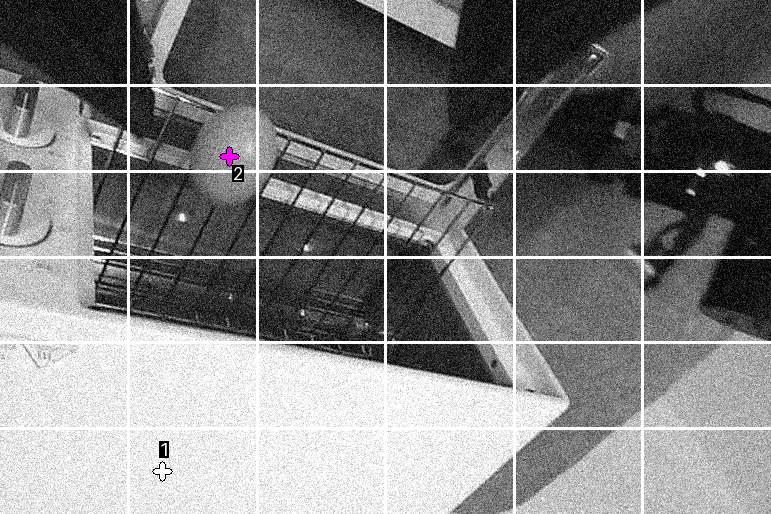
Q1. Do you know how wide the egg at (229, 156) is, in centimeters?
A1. 4.6 centimetres

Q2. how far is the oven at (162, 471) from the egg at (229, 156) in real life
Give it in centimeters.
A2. 17.3 centimetres

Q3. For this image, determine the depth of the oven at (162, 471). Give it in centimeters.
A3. 36.9 centimetres

